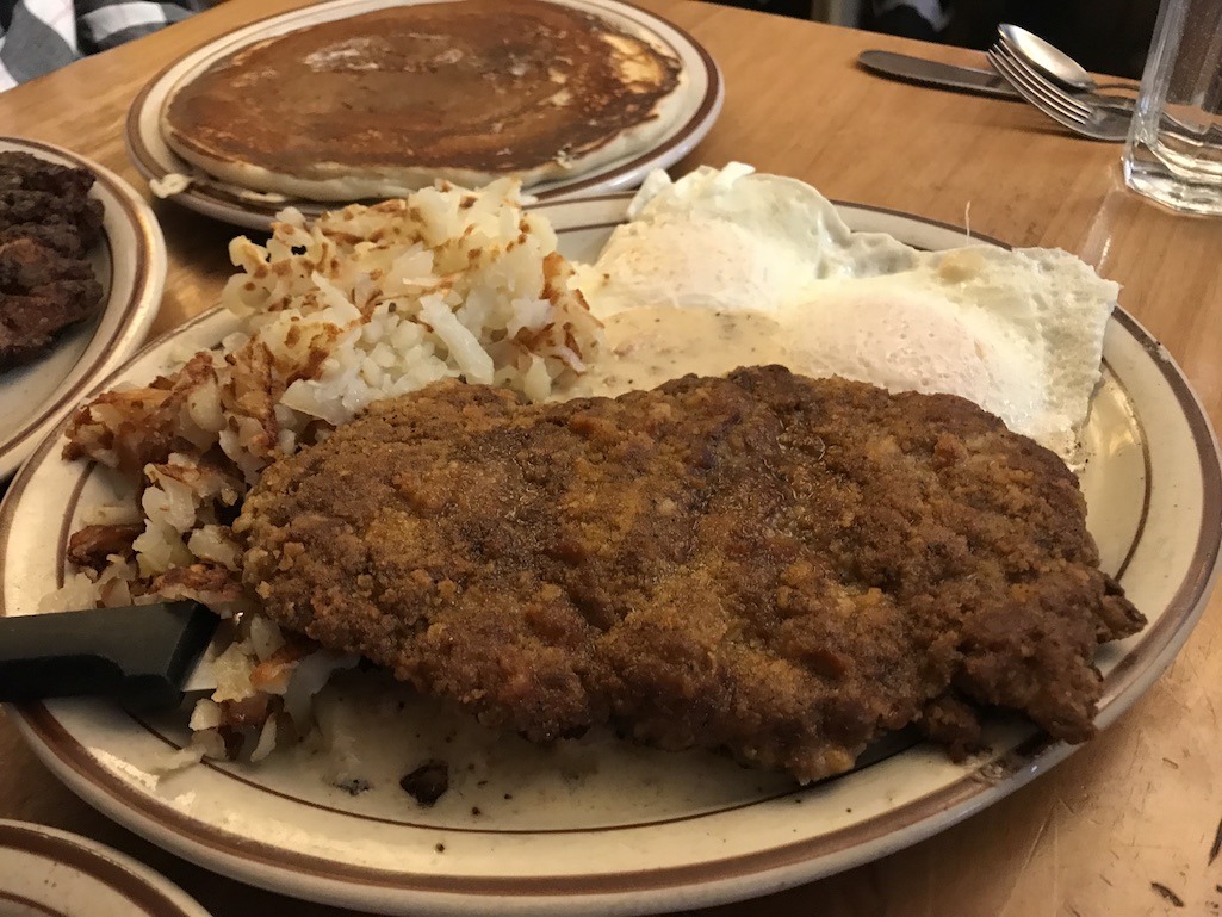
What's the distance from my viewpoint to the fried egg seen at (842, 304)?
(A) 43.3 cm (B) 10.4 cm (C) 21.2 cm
A
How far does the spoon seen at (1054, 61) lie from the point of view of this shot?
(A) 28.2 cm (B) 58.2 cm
B
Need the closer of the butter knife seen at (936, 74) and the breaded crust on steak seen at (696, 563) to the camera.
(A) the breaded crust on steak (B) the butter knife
A
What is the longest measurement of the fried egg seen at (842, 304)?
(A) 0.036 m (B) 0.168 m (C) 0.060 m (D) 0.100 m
B
